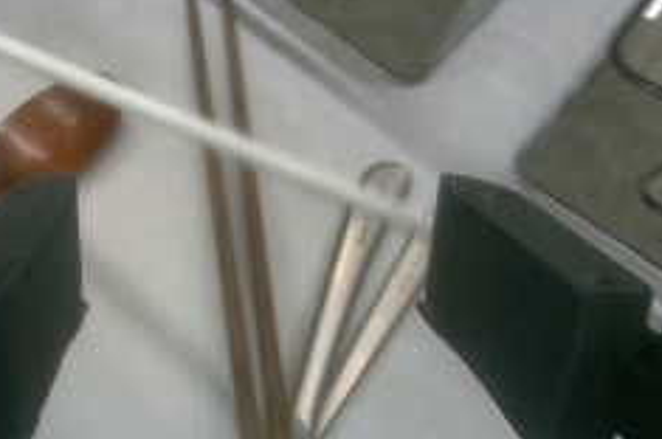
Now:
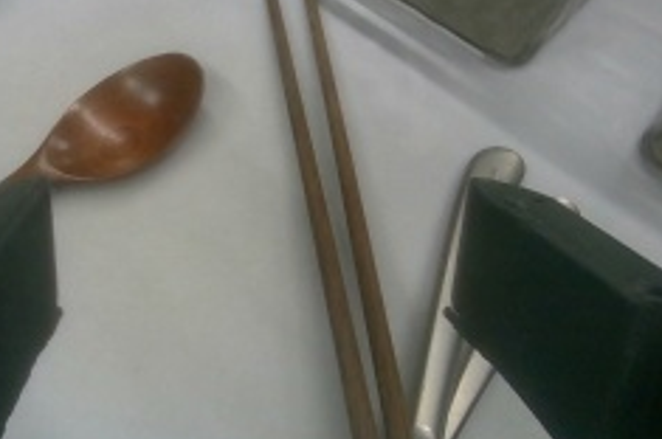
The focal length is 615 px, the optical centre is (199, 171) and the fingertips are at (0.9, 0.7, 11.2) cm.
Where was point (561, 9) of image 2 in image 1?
[447, 37]
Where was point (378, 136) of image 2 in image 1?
[282, 151]
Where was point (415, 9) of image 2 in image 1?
[325, 28]
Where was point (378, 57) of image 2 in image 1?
[288, 74]
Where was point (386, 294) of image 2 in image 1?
[277, 299]
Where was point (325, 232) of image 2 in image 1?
[227, 242]
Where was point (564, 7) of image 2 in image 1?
[449, 34]
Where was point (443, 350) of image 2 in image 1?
[326, 347]
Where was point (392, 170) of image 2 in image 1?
[293, 183]
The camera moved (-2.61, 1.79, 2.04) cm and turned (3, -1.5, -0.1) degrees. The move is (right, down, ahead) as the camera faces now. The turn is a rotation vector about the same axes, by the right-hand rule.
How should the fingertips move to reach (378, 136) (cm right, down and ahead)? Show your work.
Match in image 1: (282, 151)
Lens distortion: small
Corrected for the turn = (282, 151) rotated by (-3, 1.5, 0.1) degrees = (298, 183)
Parallax in x = 298 - 378 = -80 px
Pixels from centre = 298 - 199 = 99 px
Depth = (focal length * move right - pixels from centre * move ahead) / parallax = (615 * (-2.61) - 99 * 2.04) / (-80) = (-1605.15 - 201.96) / (-80) = -1807.11 / (-80) = 22.6 cm
Right of the camera = (x - centre x) * depth / focal length = (378 - 199) * 22.6 / 615 = 6.6 cm
Down from the camera = (y - centre y) * depth / focal length = (136 - 171) * 22.6 / 615 = -1.3 cm
Offset = (right, down, depth) - fingertips = (6.6, -1.3, 22.6) - (0.9, 0.7, 11.2) = (5.7, -2.0, 11.4) cm
If I closed now, would that point be between the fingertips? no
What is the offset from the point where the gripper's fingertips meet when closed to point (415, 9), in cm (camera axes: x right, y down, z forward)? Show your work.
Match in image 1: (325, 28)
Lens distortion: small
Corrected for the turn = (325, 28) rotated by (-3, 1.5, 0.1) degrees = (341, 61)
Parallax in x = 341 - 415 = -74 px
Pixels from centre = 341 - 199 = 142 px
Depth = (focal length * move right - pixels from centre * move ahead) / parallax = (615 * (-2.61) - 142 * 2.04) / (-74) = (-1605.15 - 289.68) / (-74) = -1894.83 / (-74) = 25.6 cm
Right of the camera = (x - centre x) * depth / focal length = (415 - 199) * 25.6 / 615 = 9.0 cm
Down from the camera = (y - centre y) * depth / focal length = (9 - 171) * 25.6 / 615 = -6.7 cm
Offset = (right, down, depth) - fingertips = (9.0, -6.7, 25.6) - (0.9, 0.7, 11.2) = (8.1, -7.4, 14.4) cm
If I closed now, would that point be between the fingertips? no
